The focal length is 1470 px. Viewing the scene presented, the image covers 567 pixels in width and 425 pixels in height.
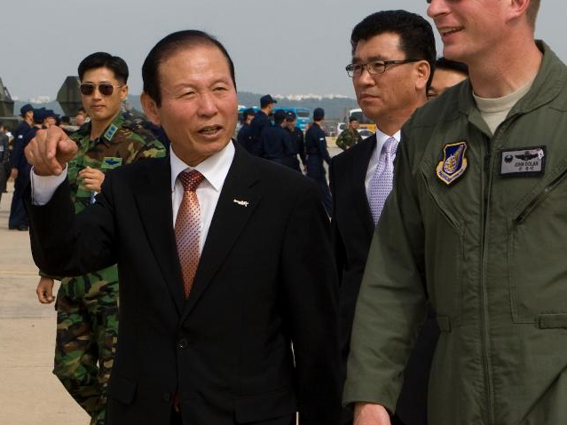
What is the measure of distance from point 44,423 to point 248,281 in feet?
17.0

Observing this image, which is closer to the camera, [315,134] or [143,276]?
[143,276]

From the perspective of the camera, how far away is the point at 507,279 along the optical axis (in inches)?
127

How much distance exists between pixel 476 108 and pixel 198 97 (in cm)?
76

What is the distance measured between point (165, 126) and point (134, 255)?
14.0 inches

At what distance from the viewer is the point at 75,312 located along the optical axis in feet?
22.7

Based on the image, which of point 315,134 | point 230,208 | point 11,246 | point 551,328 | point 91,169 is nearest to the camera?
point 551,328

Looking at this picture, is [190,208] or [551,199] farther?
[190,208]

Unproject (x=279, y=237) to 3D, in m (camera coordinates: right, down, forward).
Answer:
(-0.01, 0.06, 3.79)

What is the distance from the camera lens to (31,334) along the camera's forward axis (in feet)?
39.3

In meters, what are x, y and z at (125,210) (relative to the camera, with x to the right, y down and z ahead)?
(-0.42, 0.00, 3.86)

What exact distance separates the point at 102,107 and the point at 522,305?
13.7 ft

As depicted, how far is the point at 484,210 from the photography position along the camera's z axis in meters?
3.29

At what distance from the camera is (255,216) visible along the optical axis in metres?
3.78

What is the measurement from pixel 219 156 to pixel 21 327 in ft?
28.8

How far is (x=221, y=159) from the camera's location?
385cm

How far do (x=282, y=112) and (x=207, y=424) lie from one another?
25.5m

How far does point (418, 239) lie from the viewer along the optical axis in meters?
3.53

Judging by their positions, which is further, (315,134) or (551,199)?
(315,134)

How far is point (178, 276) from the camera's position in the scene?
3.76 meters

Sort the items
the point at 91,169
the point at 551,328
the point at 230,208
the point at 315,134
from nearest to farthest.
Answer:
the point at 551,328
the point at 230,208
the point at 91,169
the point at 315,134

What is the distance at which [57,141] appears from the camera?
3.43m

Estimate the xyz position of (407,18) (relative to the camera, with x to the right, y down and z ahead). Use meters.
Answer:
(0.44, -0.69, 5.24)
